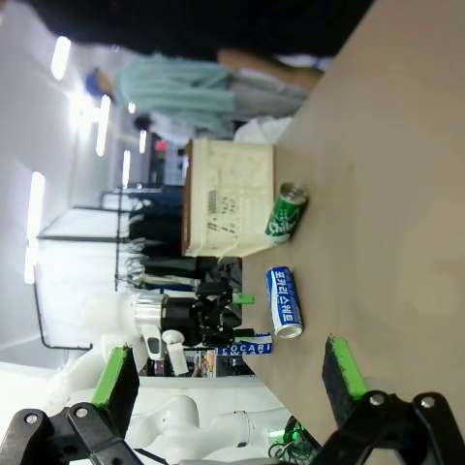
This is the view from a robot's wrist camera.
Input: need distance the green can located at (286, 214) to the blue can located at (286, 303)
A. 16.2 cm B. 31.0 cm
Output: A. 16.2 cm
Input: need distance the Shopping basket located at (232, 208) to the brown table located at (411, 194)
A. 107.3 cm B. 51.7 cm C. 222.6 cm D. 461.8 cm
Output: B. 51.7 cm
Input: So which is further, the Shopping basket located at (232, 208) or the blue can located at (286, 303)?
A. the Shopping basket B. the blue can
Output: A. the Shopping basket
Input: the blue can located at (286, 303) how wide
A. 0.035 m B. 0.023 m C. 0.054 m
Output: C. 0.054 m
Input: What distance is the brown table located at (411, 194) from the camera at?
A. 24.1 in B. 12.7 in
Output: B. 12.7 in
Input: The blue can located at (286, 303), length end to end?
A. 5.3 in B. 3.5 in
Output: A. 5.3 in
